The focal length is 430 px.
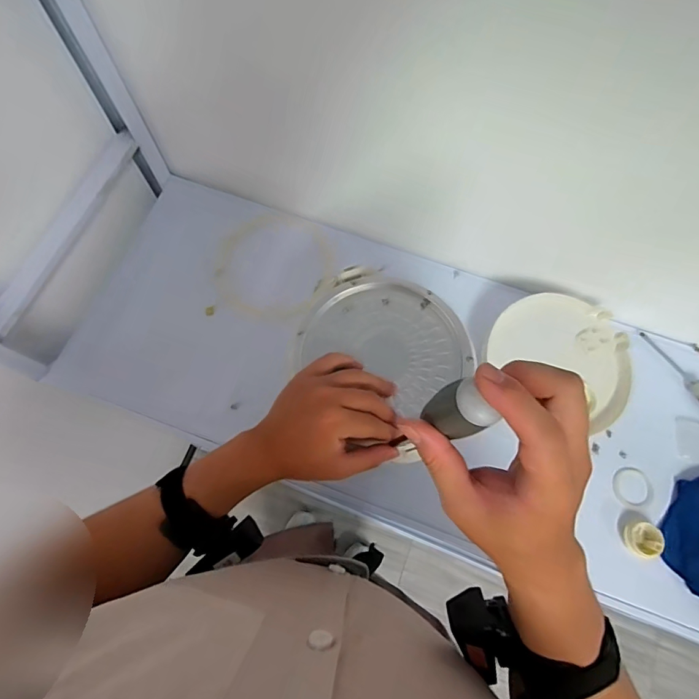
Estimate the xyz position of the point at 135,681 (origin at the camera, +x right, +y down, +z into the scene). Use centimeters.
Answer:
(-10.6, 16.6, 21.4)

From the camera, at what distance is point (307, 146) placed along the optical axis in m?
0.726

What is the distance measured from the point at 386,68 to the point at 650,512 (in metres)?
0.768

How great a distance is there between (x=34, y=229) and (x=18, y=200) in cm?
4.3

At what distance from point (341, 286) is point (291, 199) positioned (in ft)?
1.192

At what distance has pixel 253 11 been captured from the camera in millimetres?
583

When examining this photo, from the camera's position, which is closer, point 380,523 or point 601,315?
point 601,315

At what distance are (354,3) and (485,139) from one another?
29.3cm

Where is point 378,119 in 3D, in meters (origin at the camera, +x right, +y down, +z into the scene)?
(0.050, -0.387, 0.736)

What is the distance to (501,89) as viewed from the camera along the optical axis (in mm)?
711

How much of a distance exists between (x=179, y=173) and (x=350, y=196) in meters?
0.294

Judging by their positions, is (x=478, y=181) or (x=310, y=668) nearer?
(x=310, y=668)

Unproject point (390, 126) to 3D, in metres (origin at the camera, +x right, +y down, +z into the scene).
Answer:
(0.070, -0.379, 0.741)

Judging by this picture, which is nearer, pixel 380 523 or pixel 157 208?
pixel 157 208

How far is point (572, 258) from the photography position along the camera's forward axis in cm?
77.3

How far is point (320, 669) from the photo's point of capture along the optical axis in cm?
24.9

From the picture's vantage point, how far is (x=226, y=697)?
21.3cm

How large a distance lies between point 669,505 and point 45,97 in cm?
99.7

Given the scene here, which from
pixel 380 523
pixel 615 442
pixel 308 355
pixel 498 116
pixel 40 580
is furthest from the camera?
pixel 380 523

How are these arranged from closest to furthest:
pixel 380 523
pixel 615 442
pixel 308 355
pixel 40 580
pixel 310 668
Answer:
pixel 310 668, pixel 40 580, pixel 308 355, pixel 615 442, pixel 380 523

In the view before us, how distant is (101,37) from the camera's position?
55.0 cm

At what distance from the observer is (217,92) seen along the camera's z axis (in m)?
0.637

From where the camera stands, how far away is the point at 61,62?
22.07 inches
